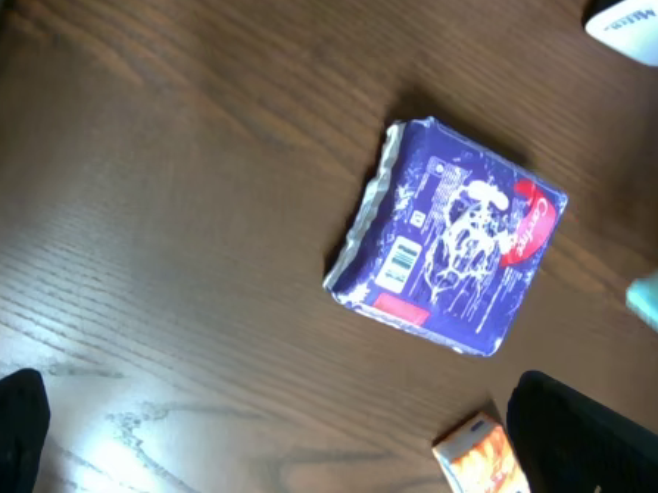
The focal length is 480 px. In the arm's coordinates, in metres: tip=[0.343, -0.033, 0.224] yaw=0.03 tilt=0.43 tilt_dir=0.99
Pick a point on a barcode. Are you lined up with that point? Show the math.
Barcode: pixel (398, 267)
Where the gripper would land: (185, 244)
Error right in the image ≈ 0.126 m
Error up in the image ≈ -0.011 m
Image right, in the arm's axes = (cos(yaw), sin(yaw)) = (cos(0.03), sin(0.03)) = (1.000, 0.030)
Image up, in the arm's axes = (-sin(yaw), cos(yaw)) = (-0.030, 1.000)
Move = error right × image right + error up × image up = 0.126 × (1.000, 0.030) + (-0.011) × (-0.030, 1.000) = (0.126, -0.007) m
New position = tip + move = (0.343, -0.033) + (0.126, -0.007) = (0.469, -0.040) m
Length of the move = √(0.126² + (-0.007)²) = 0.126 m
Lined up (within 0.02 m)? 0.126 ≥ 0.02, so no
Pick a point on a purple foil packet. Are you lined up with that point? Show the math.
Purple foil packet: pixel (434, 270)
Where the gripper would land: (185, 244)
Error right in the image ≈ 0.151 m
Error up in the image ≈ -0.014 m
Image right, in the arm's axes = (cos(yaw), sin(yaw)) = (cos(0.03), sin(0.03)) = (1.000, 0.030)
Image up, in the arm's axes = (-sin(yaw), cos(yaw)) = (-0.030, 1.000)
Move = error right × image right + error up × image up = 0.151 × (1.000, 0.030) + (-0.014) × (-0.030, 1.000) = (0.151, -0.009) m
New position = tip + move = (0.343, -0.033) + (0.151, -0.009) = (0.494, -0.042) m
Length of the move = √(0.151² + (-0.009)²) = 0.151 m
Lined up (within 0.02 m)? 0.151 ≥ 0.02, so no
